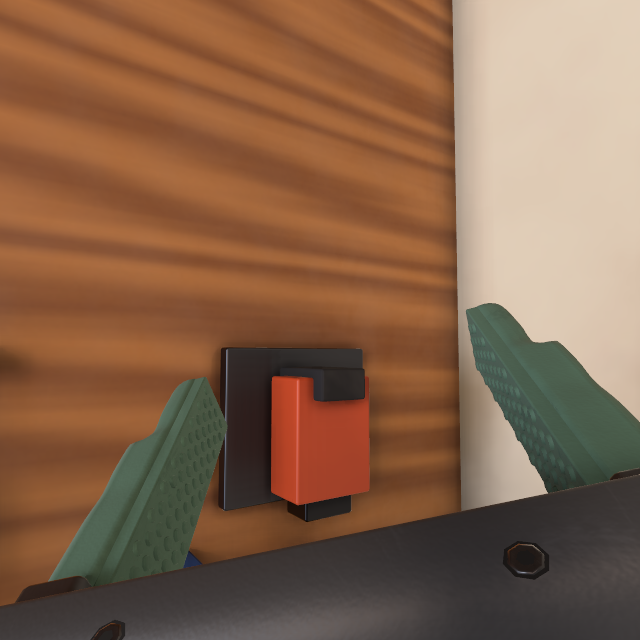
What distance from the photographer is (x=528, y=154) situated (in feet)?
1.402

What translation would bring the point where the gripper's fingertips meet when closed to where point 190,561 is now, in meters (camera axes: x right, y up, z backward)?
(-0.086, -0.132, -0.147)

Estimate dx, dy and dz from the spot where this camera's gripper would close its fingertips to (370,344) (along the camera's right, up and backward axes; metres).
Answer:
(0.037, -0.005, -0.268)

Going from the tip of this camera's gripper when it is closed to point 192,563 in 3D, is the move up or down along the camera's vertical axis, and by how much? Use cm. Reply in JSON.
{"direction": "down", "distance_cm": 13.2}

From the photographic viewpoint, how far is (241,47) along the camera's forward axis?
1.200 ft

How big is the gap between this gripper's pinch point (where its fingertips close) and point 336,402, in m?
0.180

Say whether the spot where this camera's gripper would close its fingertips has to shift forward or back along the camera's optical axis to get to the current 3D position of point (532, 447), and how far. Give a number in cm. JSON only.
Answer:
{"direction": "back", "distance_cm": 4.8}

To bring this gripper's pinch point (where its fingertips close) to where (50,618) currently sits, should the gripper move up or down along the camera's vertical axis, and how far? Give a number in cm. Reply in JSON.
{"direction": "down", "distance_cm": 2.4}

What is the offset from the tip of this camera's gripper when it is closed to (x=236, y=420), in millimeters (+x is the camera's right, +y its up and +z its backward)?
(-63, -53, -182)

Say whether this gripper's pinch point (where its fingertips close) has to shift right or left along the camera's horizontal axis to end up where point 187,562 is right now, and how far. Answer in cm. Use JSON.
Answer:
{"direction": "left", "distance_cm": 8.7}

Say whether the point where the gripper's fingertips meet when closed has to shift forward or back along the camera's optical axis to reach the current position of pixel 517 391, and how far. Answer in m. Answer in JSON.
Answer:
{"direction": "back", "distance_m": 0.048}

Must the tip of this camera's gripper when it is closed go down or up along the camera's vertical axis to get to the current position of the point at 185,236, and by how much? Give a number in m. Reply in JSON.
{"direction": "up", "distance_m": 0.073}

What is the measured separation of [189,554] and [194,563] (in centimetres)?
1.4

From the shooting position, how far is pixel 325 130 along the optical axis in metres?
0.406

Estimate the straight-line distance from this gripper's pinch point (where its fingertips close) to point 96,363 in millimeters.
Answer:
204

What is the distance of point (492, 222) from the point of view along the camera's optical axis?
455 millimetres

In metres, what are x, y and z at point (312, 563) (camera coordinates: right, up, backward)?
(-0.001, -0.030, -0.061)

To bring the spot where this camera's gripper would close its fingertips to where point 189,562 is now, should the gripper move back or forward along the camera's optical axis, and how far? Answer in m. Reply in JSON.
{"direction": "forward", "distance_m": 0.146}
